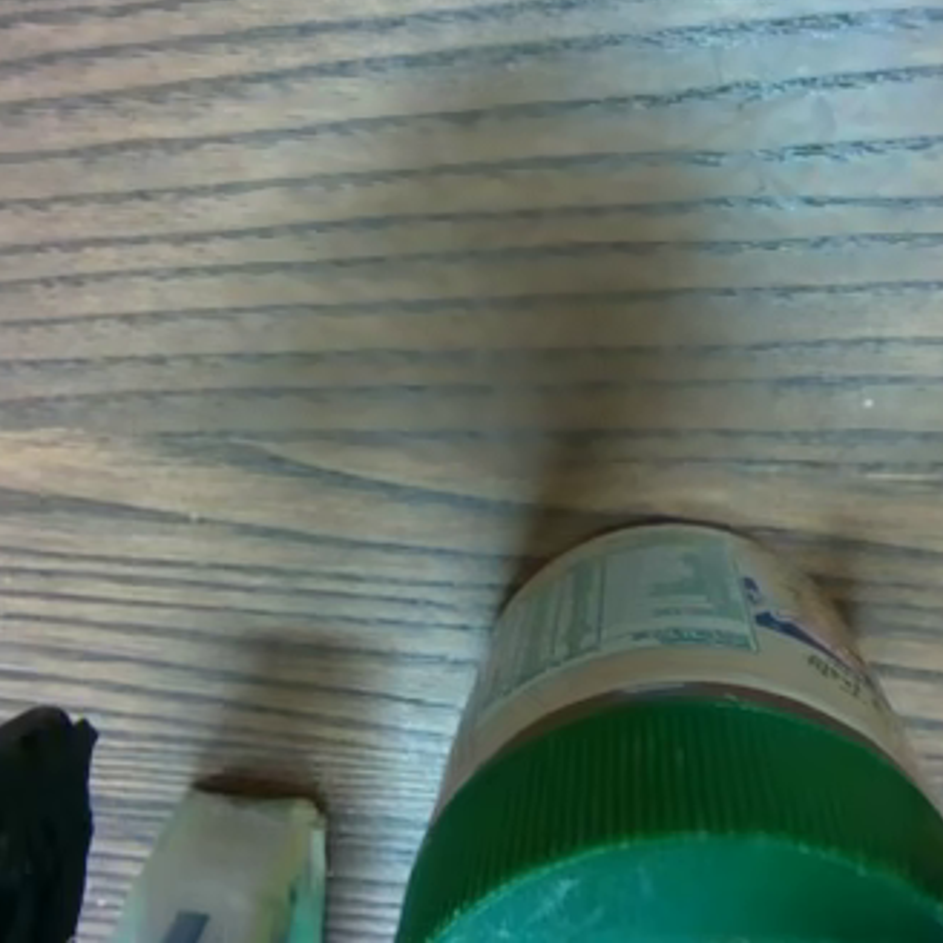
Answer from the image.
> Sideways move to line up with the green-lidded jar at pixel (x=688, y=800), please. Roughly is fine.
10 millimeters right
